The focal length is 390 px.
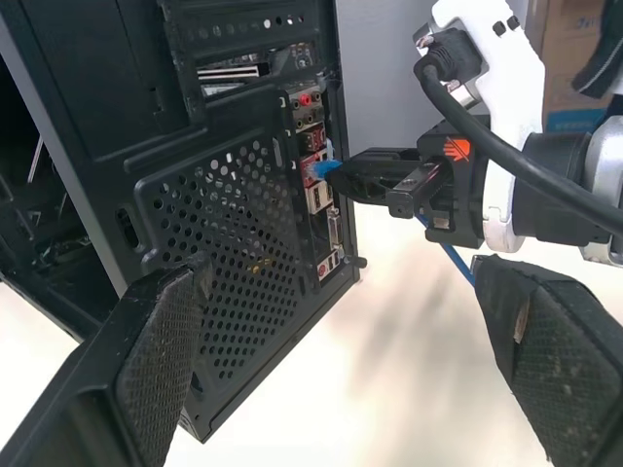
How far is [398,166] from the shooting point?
8.12 inches

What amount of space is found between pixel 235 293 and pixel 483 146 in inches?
6.41

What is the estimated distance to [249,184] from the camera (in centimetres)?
22.1

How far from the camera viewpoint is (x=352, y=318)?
319mm

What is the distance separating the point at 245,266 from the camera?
0.232 metres

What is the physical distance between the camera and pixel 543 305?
0.229 ft

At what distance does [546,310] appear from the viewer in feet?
0.227

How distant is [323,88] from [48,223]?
361mm

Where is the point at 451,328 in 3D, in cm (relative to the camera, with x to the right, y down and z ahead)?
(10.8, 7.2, 29.5)

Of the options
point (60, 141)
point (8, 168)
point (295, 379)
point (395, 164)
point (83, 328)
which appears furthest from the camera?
point (8, 168)

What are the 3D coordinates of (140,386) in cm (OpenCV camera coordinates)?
(-2.8, 2.5, 6.2)

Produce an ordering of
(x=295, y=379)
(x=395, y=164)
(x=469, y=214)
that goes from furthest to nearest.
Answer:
(x=295, y=379), (x=395, y=164), (x=469, y=214)

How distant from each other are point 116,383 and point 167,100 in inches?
5.76

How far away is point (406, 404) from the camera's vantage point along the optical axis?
245 millimetres

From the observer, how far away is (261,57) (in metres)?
0.215

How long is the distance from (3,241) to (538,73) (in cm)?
49.5

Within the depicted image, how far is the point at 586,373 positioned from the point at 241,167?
0.184 meters

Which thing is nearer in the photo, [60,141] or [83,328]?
[60,141]

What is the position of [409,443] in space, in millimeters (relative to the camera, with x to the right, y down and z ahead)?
(57, 122, 222)

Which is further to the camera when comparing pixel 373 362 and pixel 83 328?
pixel 83 328

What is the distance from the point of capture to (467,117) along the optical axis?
0.118 meters

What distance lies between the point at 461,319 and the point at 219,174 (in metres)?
0.218

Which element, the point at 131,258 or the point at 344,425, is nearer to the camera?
the point at 131,258
